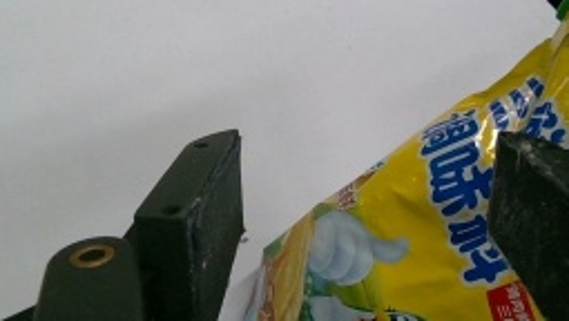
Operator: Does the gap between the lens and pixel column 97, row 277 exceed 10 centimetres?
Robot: No
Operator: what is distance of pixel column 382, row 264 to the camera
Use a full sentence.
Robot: Measured from the camera, pixel column 382, row 264 is 15.8 centimetres away.
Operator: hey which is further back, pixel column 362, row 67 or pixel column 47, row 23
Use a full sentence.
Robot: Between pixel column 362, row 67 and pixel column 47, row 23, the greater distance from the camera belongs to pixel column 362, row 67.
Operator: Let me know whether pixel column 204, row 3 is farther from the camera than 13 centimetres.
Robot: Yes
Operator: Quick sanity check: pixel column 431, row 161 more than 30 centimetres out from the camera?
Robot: No
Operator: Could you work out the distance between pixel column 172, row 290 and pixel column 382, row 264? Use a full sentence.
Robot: The 3D distance between pixel column 172, row 290 and pixel column 382, row 264 comes to 9.6 centimetres.
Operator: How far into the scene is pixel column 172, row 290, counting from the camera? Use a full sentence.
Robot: The distance from the camera to pixel column 172, row 290 comes out to 7.7 centimetres.
